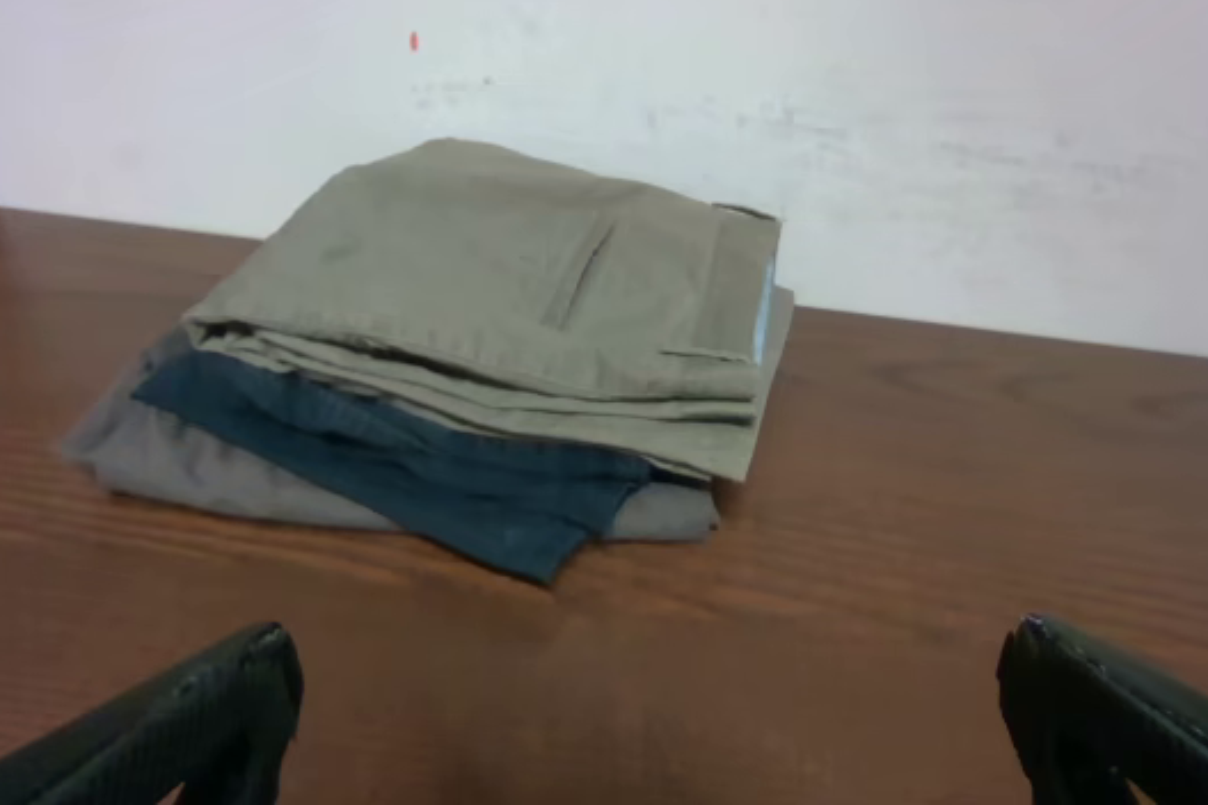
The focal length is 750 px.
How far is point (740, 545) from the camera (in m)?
0.363
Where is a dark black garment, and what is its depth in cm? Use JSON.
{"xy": [506, 499], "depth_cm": 33.4}
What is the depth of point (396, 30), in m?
0.522
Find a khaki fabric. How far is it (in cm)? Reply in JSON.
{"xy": [559, 287], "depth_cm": 42.1}
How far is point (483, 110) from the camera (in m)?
0.548
